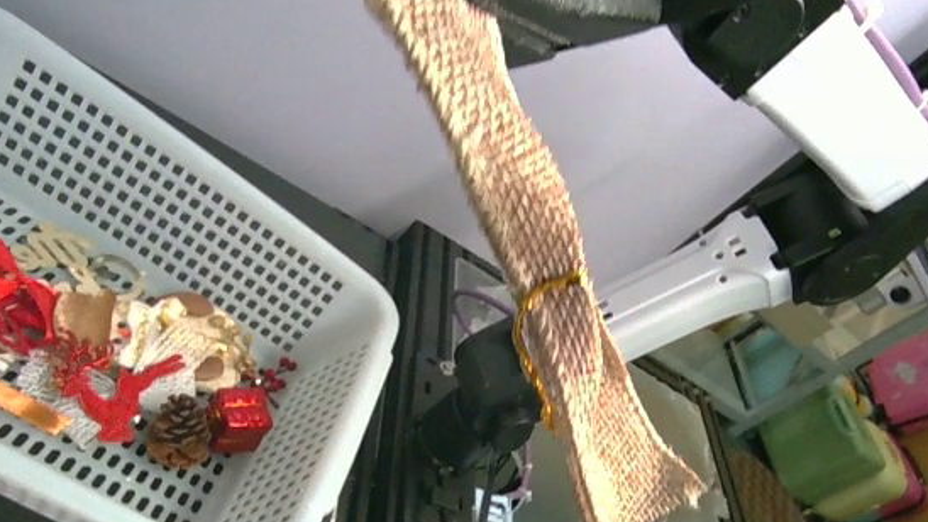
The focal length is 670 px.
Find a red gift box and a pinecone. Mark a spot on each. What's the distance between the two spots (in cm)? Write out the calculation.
Red gift box: at (239, 412), depth ≈ 44.2 cm
Pinecone: at (178, 434), depth ≈ 40.8 cm
Gap across the image ≈ 2.6 cm
Depth gap = 44.2 - 40.8 = 3.4 cm
Distance = √(gap across the image² + depth gap²) = √(2.6² + 3.4²) = 4.3 cm
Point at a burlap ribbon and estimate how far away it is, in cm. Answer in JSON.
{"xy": [630, 480], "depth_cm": 11.9}
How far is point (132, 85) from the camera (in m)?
0.672
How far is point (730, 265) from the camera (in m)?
0.466
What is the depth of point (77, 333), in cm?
41.6
